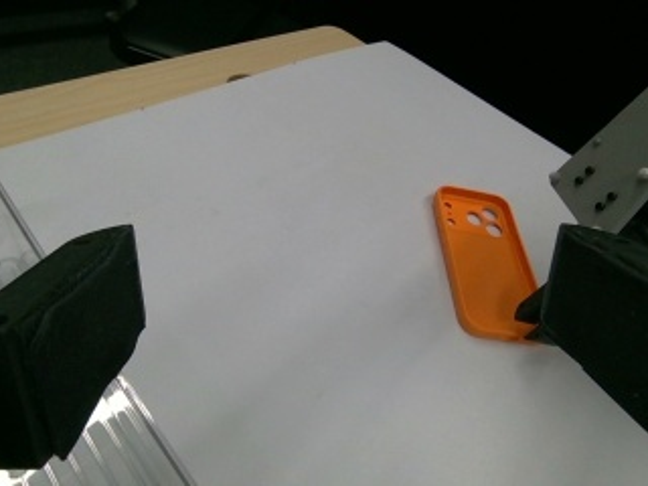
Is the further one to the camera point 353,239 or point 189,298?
point 353,239

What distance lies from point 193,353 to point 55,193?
165 millimetres

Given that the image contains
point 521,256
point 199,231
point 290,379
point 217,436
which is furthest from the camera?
point 521,256

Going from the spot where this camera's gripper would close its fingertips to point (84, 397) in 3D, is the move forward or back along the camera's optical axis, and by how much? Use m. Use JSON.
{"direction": "back", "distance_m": 0.041}

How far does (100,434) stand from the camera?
0.222m

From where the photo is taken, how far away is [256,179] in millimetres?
379

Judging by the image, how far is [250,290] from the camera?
0.996 ft

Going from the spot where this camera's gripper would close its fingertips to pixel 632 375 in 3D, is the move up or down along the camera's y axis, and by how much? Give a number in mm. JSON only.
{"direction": "down", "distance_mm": 20}

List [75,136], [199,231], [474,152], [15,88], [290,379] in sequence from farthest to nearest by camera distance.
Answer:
[15,88] → [474,152] → [75,136] → [199,231] → [290,379]

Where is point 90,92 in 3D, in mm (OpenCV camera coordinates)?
(-234, -151, 433)

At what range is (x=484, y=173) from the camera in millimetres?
475

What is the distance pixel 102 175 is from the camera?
1.113ft

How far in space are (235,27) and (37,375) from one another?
107.3 cm

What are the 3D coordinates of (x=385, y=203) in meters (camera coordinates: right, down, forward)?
(0.056, -0.036, 0.400)

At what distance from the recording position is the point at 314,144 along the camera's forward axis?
0.431 meters

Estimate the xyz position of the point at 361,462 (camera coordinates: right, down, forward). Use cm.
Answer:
(2.1, 12.4, 24.7)

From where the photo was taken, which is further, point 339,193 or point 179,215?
point 339,193

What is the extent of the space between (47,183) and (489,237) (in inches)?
14.41

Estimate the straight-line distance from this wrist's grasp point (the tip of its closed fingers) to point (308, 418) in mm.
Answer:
177

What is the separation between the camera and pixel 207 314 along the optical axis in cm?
28.3

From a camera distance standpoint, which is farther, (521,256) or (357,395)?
(521,256)

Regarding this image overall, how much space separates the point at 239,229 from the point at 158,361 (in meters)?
0.119

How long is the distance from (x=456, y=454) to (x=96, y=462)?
0.655ft

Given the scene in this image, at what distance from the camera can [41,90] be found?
0.418 meters

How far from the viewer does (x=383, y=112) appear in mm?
506

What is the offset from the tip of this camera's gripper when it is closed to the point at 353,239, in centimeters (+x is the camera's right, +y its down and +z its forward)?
(1.6, -0.5, 24.9)

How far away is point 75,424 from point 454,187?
15.48 inches
